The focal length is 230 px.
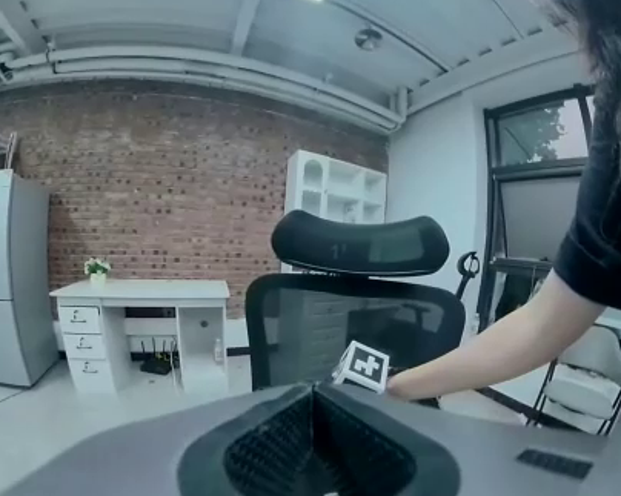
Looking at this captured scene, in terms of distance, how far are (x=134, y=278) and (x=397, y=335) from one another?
6.492ft

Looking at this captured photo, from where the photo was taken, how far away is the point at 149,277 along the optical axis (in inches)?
65.61

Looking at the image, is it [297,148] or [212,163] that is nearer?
[212,163]

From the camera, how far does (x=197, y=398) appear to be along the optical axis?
128.0 centimetres

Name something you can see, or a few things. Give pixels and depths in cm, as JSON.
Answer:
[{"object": "chair", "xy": [354, 295], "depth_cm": 54.5}]

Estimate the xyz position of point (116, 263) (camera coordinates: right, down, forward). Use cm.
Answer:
(-156.6, 8.9, 154.6)

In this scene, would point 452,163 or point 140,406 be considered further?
point 452,163

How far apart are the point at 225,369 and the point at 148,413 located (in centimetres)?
61.0

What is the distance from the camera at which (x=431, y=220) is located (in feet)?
1.449

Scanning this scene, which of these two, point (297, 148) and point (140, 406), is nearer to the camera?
point (140, 406)

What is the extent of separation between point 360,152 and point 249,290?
2331 mm

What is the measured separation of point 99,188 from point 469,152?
9.994 feet

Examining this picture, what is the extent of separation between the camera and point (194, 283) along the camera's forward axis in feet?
5.620

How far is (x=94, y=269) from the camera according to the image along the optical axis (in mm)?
1293

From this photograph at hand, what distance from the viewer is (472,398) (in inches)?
54.15

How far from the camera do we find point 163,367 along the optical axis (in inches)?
58.76

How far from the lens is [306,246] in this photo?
476 millimetres

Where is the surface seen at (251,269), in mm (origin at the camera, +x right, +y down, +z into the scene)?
(-530, 188, 2030)
